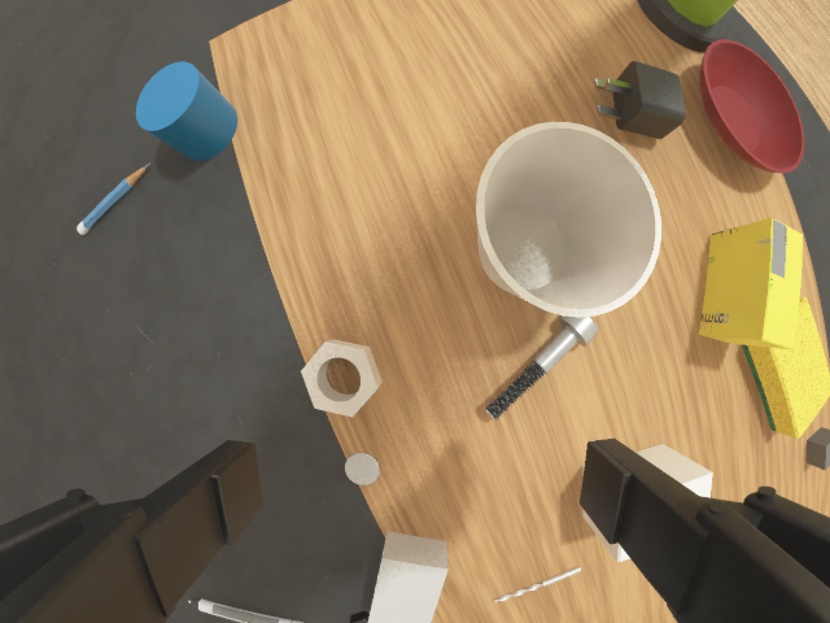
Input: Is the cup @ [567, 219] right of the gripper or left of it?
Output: It's right for the cup @ [567, 219].
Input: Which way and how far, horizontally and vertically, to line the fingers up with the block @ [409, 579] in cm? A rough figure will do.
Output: Jog 1 cm left and 11 cm down.
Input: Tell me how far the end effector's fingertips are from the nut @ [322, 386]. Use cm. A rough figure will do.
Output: Approximately 13 cm.
